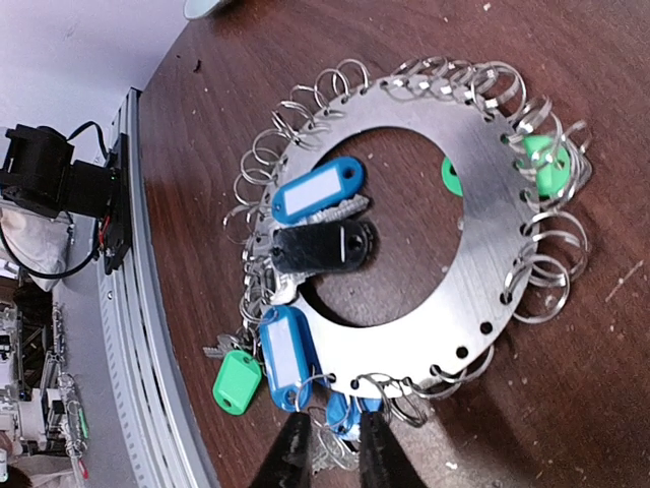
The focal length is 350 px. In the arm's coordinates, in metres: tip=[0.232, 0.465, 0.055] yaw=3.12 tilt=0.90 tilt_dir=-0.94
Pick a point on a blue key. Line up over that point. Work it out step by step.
Blue key: at (344, 406)
Where the gripper would land: (392, 405)
Offset right in the picture ≈ -0.020 m
Offset up in the picture ≈ -0.001 m
Picture right, in the arm's axes = (cos(yaw), sin(yaw)) = (cos(3.12), sin(3.12)) = (-1.000, 0.022)
Picture up, in the arm's axes = (-sin(yaw), cos(yaw)) = (-0.022, -1.000)
Move = offset right × picture right + offset up × picture up = -0.020 × (-1.000, 0.022) + (-0.001) × (-0.022, -1.000) = (0.020, 0.001) m
Target = tip + move = (0.232, 0.465) + (0.020, 0.001) = (0.252, 0.466) m
Distance to move = √(0.020² + 0.001²) = 0.02002 m
Already lined up (within 0.02 m)? 0.02002 ≥ 0.02, so no
